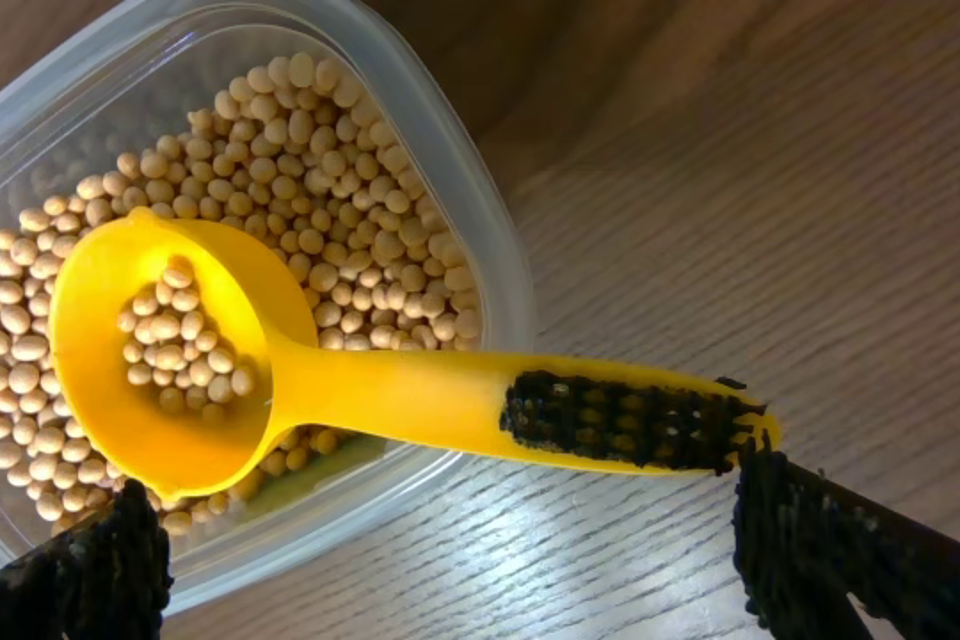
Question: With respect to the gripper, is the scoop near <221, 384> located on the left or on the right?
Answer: Should be left.

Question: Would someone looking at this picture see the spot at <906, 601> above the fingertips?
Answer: No.

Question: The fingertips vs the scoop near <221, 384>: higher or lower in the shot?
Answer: The fingertips are lower in the shot.

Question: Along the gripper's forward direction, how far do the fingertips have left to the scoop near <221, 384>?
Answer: 2.3 in in the pointing direction.

